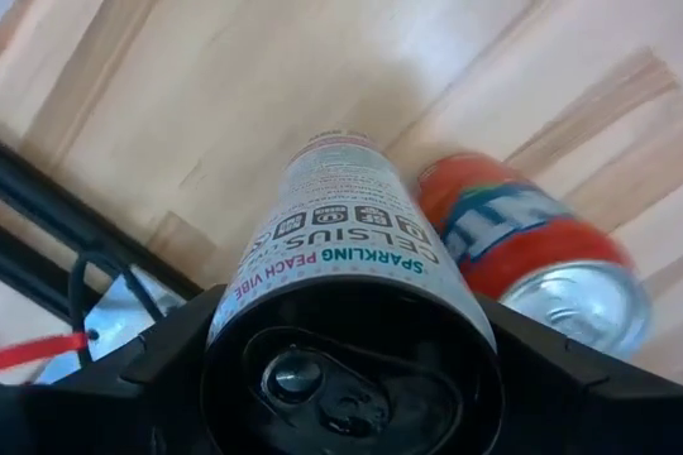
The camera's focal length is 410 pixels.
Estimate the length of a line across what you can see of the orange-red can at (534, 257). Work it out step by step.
Actual span ~ 12.3 cm
Opposite edges: (419, 180), (644, 332)
Span in the image = sqrt((644 - 419)**2 + (332 - 180)**2) = 272 px
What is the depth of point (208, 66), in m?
0.22
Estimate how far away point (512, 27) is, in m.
0.21
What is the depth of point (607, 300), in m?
0.14
